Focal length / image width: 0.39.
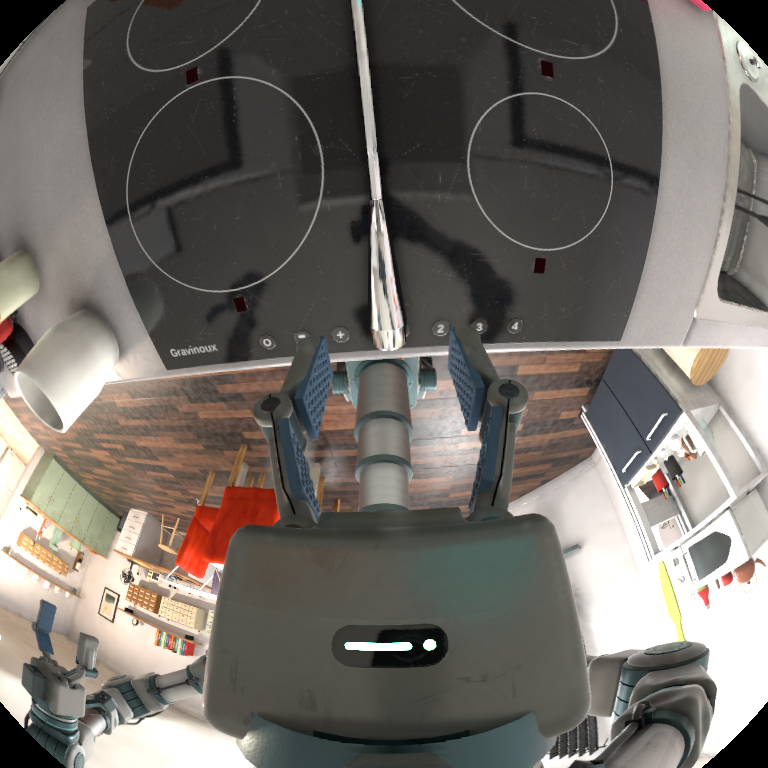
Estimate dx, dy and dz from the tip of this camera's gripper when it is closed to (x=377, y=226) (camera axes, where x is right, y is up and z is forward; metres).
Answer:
(-0.007, 0.112, 0.072)

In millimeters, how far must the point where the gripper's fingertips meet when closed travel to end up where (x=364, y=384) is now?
763

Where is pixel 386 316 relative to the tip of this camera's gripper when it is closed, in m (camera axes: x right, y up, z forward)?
(0.000, 0.048, 0.112)

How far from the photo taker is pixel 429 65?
0.134 meters

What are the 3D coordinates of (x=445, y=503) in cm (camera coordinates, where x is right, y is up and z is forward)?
(53.6, -104.1, 244.0)

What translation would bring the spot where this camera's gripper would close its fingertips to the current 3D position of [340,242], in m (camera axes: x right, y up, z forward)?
(-0.040, 0.113, 0.100)

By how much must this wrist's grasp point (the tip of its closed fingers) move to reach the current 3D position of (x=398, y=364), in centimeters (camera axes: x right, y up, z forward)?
(4.4, 5.4, 81.6)

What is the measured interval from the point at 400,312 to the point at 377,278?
0.120 ft

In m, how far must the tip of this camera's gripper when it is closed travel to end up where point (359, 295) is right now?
0.155

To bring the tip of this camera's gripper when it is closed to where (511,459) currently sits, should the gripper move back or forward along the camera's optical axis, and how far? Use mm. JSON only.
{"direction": "back", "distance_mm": 50}

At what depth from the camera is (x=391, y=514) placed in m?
0.061

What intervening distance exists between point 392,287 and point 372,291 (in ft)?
0.056

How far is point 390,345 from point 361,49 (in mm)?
255

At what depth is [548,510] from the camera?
7.107 feet

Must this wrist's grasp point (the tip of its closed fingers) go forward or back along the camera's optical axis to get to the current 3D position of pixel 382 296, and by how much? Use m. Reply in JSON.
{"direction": "forward", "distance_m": 0.103}

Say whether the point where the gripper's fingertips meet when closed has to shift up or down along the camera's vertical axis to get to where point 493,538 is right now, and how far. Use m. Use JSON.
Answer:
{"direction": "down", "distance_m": 0.038}

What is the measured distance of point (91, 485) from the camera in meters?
2.812

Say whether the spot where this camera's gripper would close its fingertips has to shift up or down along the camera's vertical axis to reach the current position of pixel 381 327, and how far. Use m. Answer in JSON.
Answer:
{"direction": "up", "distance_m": 0.040}

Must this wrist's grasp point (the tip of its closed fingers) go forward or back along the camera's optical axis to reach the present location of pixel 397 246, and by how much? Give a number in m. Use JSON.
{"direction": "forward", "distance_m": 0.103}

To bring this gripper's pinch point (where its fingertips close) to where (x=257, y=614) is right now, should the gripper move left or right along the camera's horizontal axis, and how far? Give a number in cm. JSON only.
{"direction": "left", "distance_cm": 2.5}
